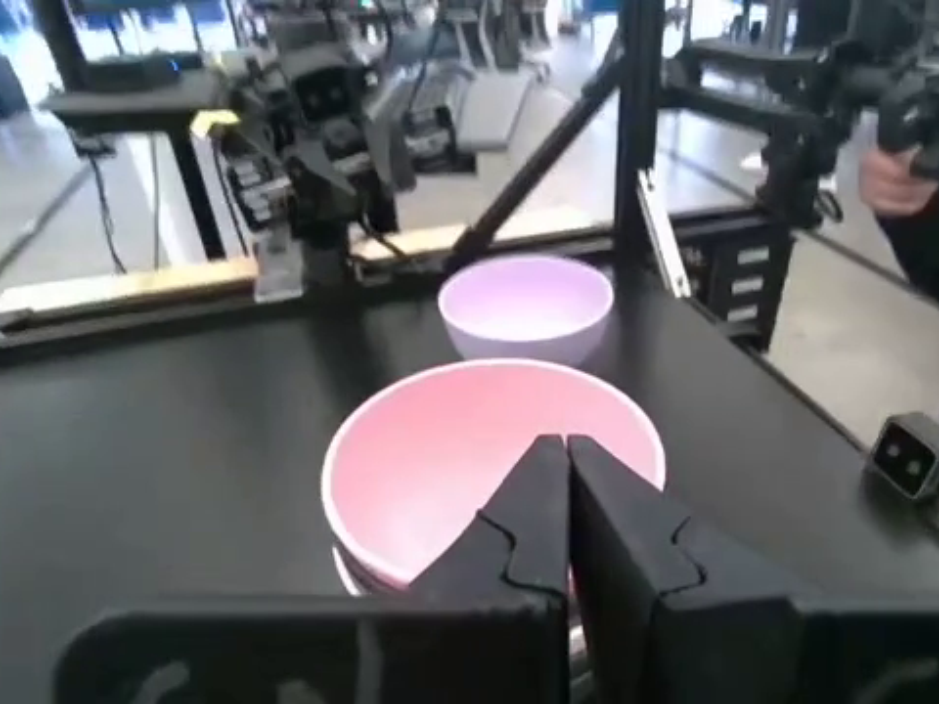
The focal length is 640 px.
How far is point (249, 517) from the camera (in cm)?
44.9
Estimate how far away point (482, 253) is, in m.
0.758
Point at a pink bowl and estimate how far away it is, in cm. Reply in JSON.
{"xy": [427, 448], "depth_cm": 32.5}
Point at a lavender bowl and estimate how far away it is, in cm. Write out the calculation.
Location: (527, 302)
Edges: (438, 303), (606, 313)
Size in pixels = √((606 - 438)² + (313 - 303)²) = 168 px
True size ≈ 14.8 cm
Depth = focal length × true size / size in pixels = 640 × 14.8 / 168 = 56.4 cm
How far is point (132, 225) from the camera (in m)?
3.330
